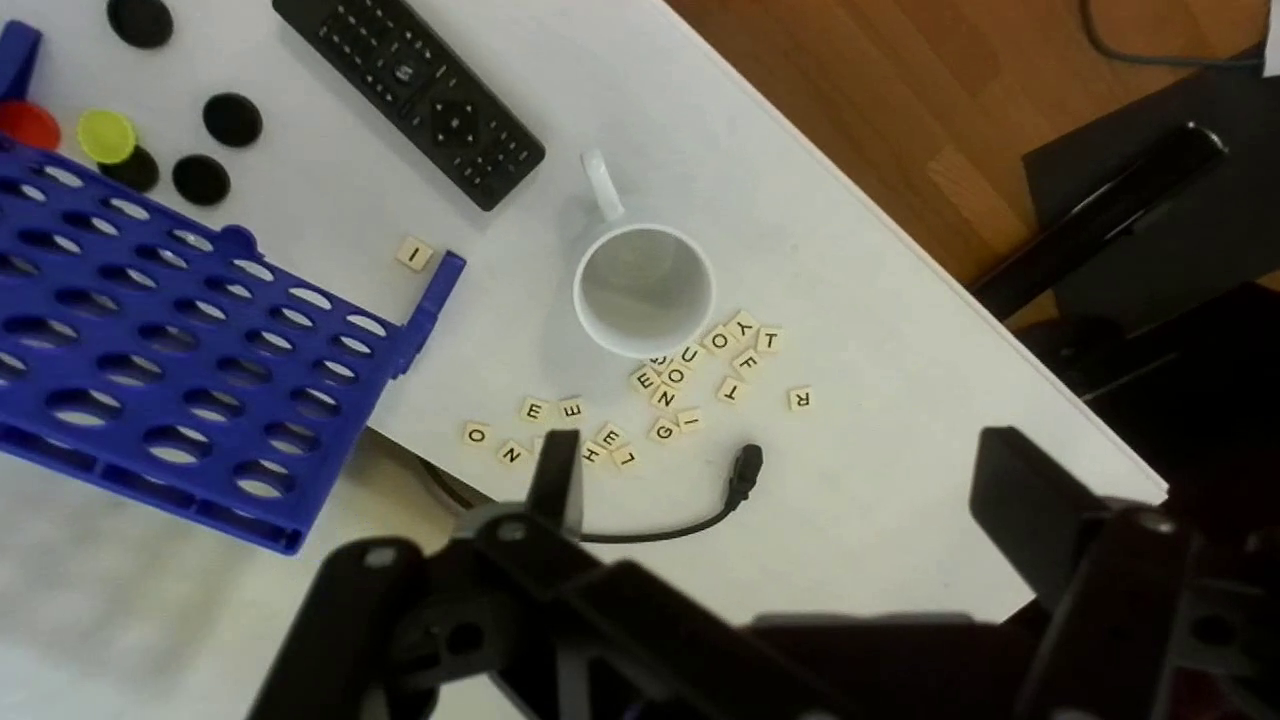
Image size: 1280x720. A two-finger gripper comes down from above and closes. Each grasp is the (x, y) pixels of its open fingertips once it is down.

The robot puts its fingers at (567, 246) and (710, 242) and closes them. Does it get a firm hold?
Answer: Yes

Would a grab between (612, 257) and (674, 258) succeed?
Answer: No

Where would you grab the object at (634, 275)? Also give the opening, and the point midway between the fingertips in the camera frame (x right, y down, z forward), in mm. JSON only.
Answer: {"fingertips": [[568, 247], [720, 260]], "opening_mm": 90, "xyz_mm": [0, -66, 431]}

